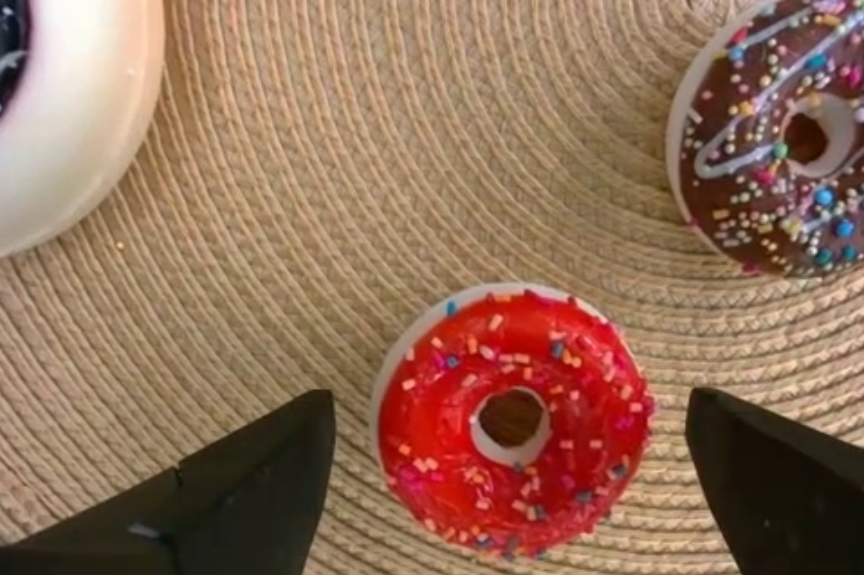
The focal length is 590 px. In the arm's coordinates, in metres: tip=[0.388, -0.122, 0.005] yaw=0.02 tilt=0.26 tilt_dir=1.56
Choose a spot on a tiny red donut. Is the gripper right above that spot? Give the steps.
Tiny red donut: at (511, 339)
Where the gripper would land: (525, 417)
Error right in the image ≈ -0.004 m
Error up in the image ≈ 0.016 m
Image right, in the arm's axes = (cos(yaw), sin(yaw)) = (cos(0.02), sin(0.02)) = (1.000, 0.020)
Image up, in the arm's axes = (-sin(yaw), cos(yaw)) = (-0.020, 1.000)
Move = error right * image right + error up * image up = -0.004 * (1.000, 0.020) + 0.016 * (-0.020, 1.000) = (-0.004, 0.016) m
New position = tip + move = (0.388, -0.122) + (-0.004, 0.016) = (0.384, -0.106) m
Distance to move = sqrt((-0.004)^2 + 0.016^2) = 0.016 m
Lined up (within 0.02 m)? 0.016 < 0.02, so yes
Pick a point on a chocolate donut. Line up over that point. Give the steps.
Chocolate donut: at (816, 119)
Where the gripper would land: (525, 417)
Error right in the image ≈ 0.052 m
Error up in the image ≈ 0.056 m
Image right, in the arm's axes = (cos(yaw), sin(yaw)) = (cos(0.02), sin(0.02)) = (1.000, 0.020)
Image up, in the arm's axes = (-sin(yaw), cos(yaw)) = (-0.020, 1.000)
Move = error right * image right + error up * image up = 0.052 * (1.000, 0.020) + 0.056 * (-0.020, 1.000) = (0.051, 0.057) m
New position = tip + move = (0.388, -0.122) + (0.051, 0.057) = (0.439, -0.065) m
Distance to move = sqrt(0.051^2 + 0.057^2) = 0.076 m
Already lined up (within 0.02 m)? 0.076 >= 0.02, so no
